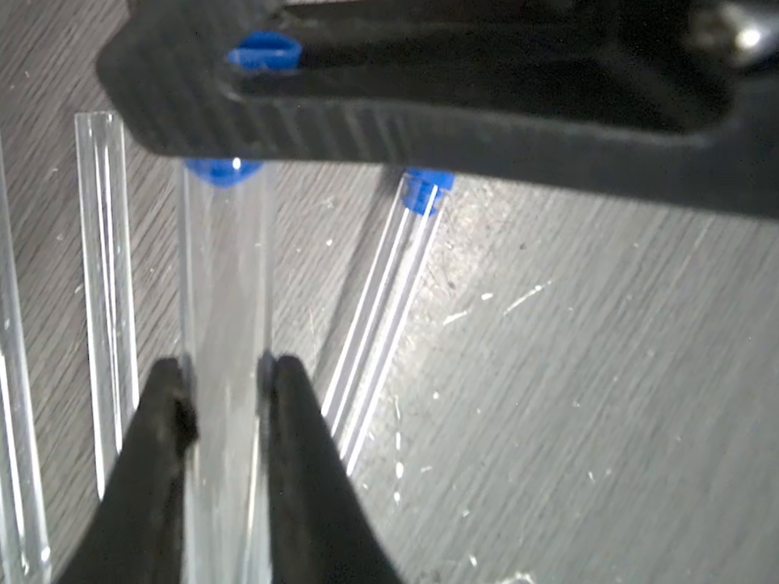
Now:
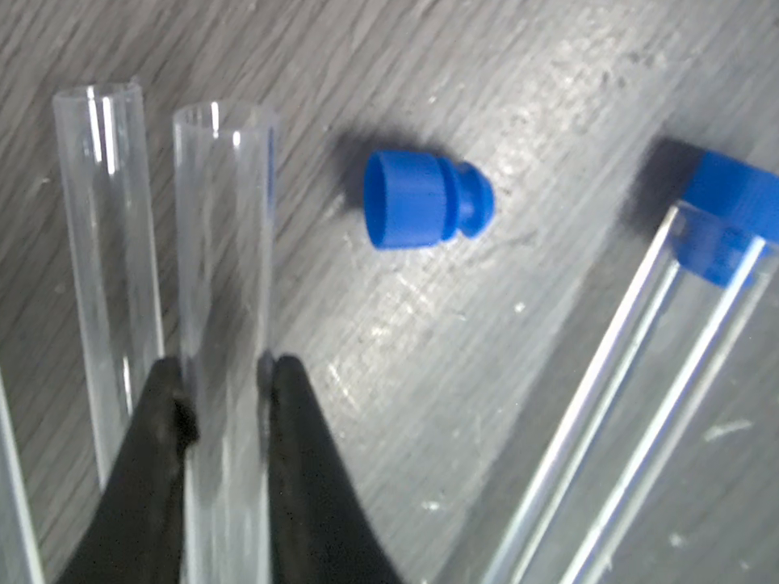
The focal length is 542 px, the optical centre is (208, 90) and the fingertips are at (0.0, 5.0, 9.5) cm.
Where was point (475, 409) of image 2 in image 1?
[309, 309]
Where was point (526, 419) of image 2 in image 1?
[338, 316]
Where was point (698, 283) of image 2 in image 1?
[412, 217]
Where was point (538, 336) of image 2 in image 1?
[340, 261]
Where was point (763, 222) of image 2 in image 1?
[432, 175]
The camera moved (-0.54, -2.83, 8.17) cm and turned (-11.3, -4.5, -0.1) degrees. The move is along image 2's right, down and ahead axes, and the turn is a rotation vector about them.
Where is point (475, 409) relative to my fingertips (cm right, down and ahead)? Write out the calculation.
Same point in image 1: (309, 309)
Lens distortion: small
Corrected for the turn = (309, 309) rotated by (11.3, 4.5, 0.1) degrees = (347, 195)
Shift in y = 195 − 409 = -214 px
Pixels from centre = 195 − 90 = 105 px
Depth = (focal length × move down − pixels from centre × move ahead) ÷ shift = (542 × (-2.83) − 105 × 8.17) ÷ (-214) = (-1533.86 − 857.85) ÷ (-214) = -2391.71 ÷ (-214) = 11.2 cm
Right of the camera ≈ 5.5 cm
Down from the camera ≈ 6.2 cm
From the fingertips = (right, down, depth) − fingertips = (5.5, 6.2, 11.2) − (0.0, 5.0, 9.5) = (5.5, 1.2, 1.7) cm
Between the fingers? no
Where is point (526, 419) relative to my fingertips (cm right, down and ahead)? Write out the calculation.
Same point in image 1: (338, 316)
Lens distortion: small
Corrected for the turn = (338, 316) rotated by (11.3, 4.5, 0.1) degrees = (375, 202)
Shift in y = 202 − 419 = -217 px
Pixels from centre = 202 − 90 = 112 px
Depth = (focal length × move down − pixels from centre × move ahead) ÷ shift = (542 × (-2.83) − 112 × 8.17) ÷ (-217) = (-1533.86 − 915.04) ÷ (-217) = -2448.9 ÷ (-217) = 11.3 cm
Right of the camera ≈ 6.7 cm
Down from the camera ≈ 6.5 cm
From the fingertips = (right, down, depth) − fingertips = (6.7, 6.5, 11.3) − (0.0, 5.0, 9.5) = (6.7, 1.5, 1.8) cm
Between the fingers? no
